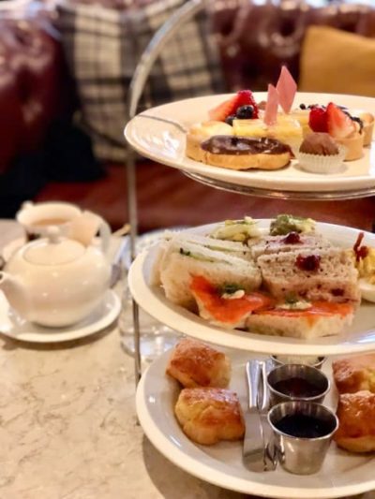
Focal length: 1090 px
Prompt: How far is the scone at (209,415) from where the picture was taken, in centimeters? Number only.
Response: 83.9

Prompt: What's the z-distance of the salmon slice at (312,311) from the camera, in centimeters? Number only.
Response: 78.9

Prompt: Is distance camera to the finger sandwich at (204,266) smaller than 40 centimeters?
Response: No

Prompt: how far between the finger sandwich at (204,266) and the salmon slice at (312,311)
(in centimeters) Number only.
Response: 9.3

Prompt: Tell me how far into the scene the white bread sandwich at (302,319) sits, measured from the camera. (in centimeters) Number only.
Response: 78.0

Prompt: Where along the depth axis is the pastry with yellow filling at (271,131), counting from the camera, in centimeters? Number only.
Response: 81.7

Prompt: Is the chocolate-topped eclair more than 40 centimeters from where the picture was taken?
Response: Yes

Prompt: Figure out whether the spot at (374,133) or the spot at (302,184) is nearer the camera.
Response: spot at (302,184)

